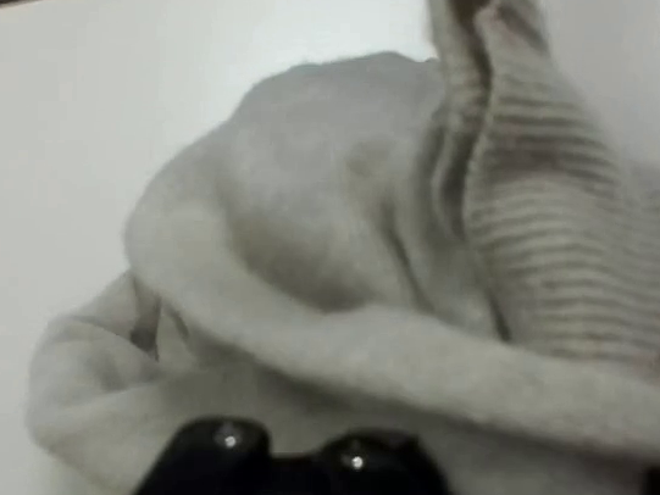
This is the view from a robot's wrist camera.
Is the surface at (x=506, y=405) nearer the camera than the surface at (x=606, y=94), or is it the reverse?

I'd say the surface at (x=506, y=405).

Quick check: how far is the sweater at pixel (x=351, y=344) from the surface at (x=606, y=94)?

351 millimetres

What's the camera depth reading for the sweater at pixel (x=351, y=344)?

Around 132 millimetres.

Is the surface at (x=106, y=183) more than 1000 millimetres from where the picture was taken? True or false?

False

